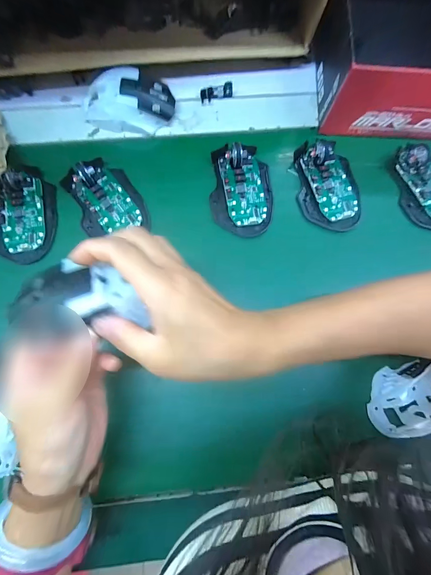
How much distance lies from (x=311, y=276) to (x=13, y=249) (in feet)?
1.129

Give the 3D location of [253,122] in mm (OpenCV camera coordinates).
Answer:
(50, -217, 371)

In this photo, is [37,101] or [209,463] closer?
[209,463]

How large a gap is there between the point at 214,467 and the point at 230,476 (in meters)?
0.018

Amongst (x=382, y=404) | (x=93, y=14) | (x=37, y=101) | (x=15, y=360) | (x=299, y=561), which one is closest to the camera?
(x=299, y=561)

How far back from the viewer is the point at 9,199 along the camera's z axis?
323mm

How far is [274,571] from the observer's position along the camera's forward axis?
16.7 cm

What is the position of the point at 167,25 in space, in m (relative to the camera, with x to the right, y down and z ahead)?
(-0.060, -0.327, 0.351)

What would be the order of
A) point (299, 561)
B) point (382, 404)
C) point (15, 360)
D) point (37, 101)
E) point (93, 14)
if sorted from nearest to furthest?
point (299, 561) → point (15, 360) → point (382, 404) → point (93, 14) → point (37, 101)

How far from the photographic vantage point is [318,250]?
335 mm

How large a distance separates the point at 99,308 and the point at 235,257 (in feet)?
0.612

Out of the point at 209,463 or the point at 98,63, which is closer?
the point at 209,463

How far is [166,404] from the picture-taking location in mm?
296

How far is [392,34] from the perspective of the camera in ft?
1.272

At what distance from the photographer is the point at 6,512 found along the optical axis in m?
0.206

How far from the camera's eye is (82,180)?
0.318 metres

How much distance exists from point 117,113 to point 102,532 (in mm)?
441

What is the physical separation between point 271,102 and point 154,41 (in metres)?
0.168

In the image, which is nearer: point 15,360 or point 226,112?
point 15,360

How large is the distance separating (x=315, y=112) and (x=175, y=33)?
8.03 inches

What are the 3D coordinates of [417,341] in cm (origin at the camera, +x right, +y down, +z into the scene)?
(14.7, 3.9, 20.6)

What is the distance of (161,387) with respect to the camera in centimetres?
29.8

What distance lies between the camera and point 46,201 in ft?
1.091
